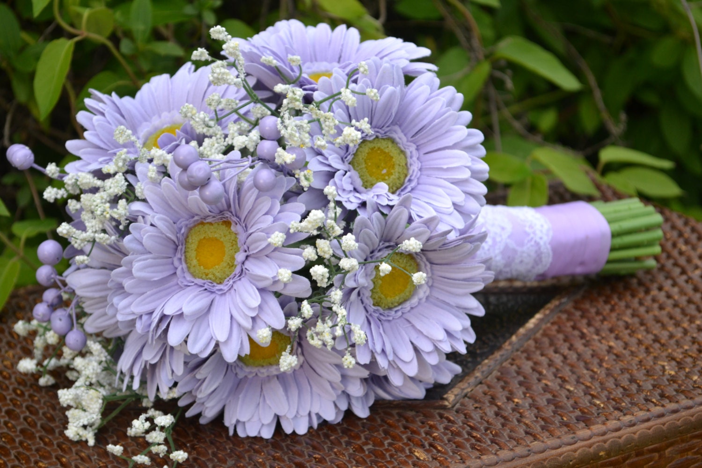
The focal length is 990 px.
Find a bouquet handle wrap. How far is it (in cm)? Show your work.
Position in the image: (544, 240)
Endpoints: (483, 243), (610, 239)
Span in the image = √((610 − 483)² + (243 − 239)²) = 127 px
Actual span ≈ 7.8 cm
Distance from the camera = focal length × actual span / span in the image = 990 × 7.8 / 127 = 60.8 cm
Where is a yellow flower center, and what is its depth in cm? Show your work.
Position in the image: (211, 250)
Endpoints: (209, 279), (214, 223)
Span in the image = √((214 − 209)² + (279 − 223)²) = 56 px
Actual span ≈ 2.9 cm
Distance from the camera = focal length × actual span / span in the image = 990 × 2.9 / 56 = 51.3 cm
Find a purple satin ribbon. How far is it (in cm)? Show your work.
Position in the image: (576, 239)
Endpoints: (575, 201), (578, 274)
Span in the image = √((578 − 575)² + (274 − 201)²) = 73 px
Actual span ≈ 4.5 cm
Distance from the camera = focal length × actual span / span in the image = 990 × 4.5 / 73 = 61.0 cm
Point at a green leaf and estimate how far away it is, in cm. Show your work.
Position in the image: (536, 61)
Endpoints: (500, 41), (582, 86)
Span in the image = √((582 − 500)² + (86 − 41)²) = 94 px
Actual span ≈ 6.9 cm
Distance from the camera = focal length × actual span / span in the image = 990 × 6.9 / 94 = 72.7 cm
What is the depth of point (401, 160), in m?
0.52
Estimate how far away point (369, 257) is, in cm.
50.3
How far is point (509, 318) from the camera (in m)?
0.62
